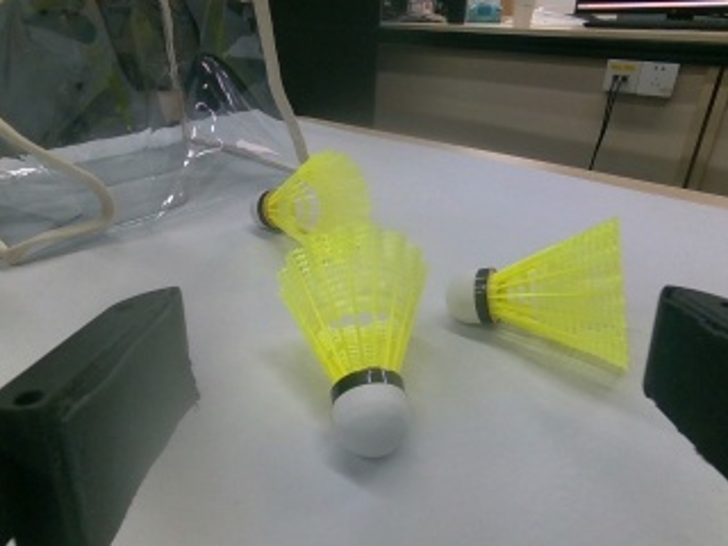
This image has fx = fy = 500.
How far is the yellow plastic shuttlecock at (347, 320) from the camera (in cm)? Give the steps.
Actual size ~ 7.9 cm
Edges: (334, 434), (358, 226)
Size in the image = sqrt((358 - 334)**2 + (434 - 226)**2) = 209 px
Distance from the camera = focal length * actual size / size in the image = 500 * 7.9 / 209 = 18.9 cm
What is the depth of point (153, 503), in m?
0.16
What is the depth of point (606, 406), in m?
0.19
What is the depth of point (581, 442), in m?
0.18
